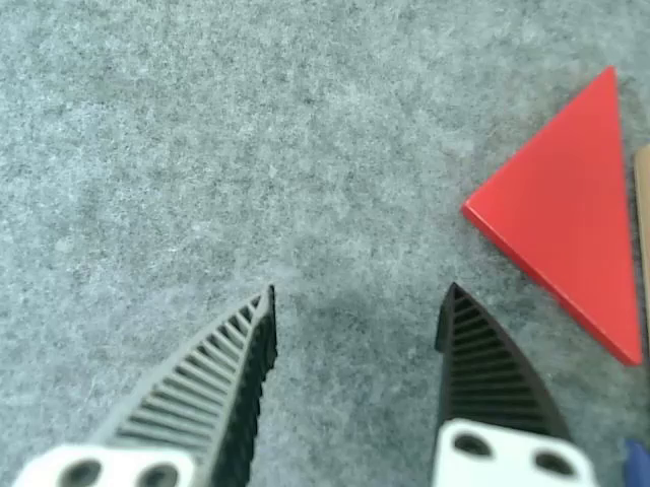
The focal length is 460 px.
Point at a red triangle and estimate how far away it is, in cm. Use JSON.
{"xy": [569, 213], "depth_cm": 14.5}
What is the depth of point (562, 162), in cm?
14.9
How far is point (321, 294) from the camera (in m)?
0.151
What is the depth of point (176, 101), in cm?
17.1
